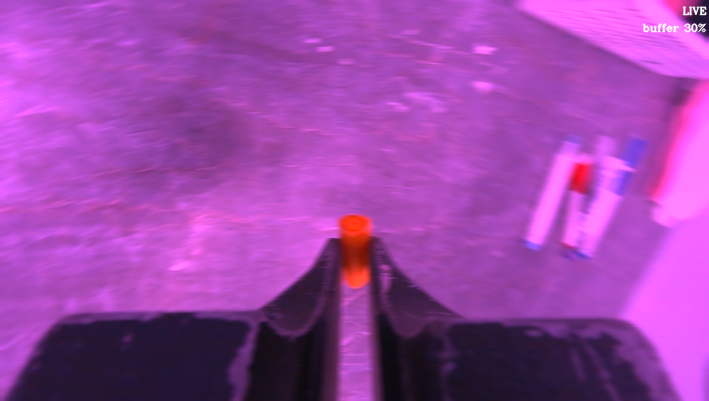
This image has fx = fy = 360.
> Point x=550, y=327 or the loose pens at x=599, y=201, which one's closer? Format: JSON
{"estimate": "point x=550, y=327"}
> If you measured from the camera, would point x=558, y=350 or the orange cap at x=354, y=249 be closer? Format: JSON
{"estimate": "point x=558, y=350"}
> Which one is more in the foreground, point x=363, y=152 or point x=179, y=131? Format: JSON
{"estimate": "point x=179, y=131"}
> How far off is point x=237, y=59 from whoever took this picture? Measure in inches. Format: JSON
{"estimate_in": 6.4}
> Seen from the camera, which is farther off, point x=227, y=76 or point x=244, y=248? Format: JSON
{"estimate": "point x=244, y=248"}
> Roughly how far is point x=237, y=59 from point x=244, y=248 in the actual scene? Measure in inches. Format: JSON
{"estimate_in": 3.8}
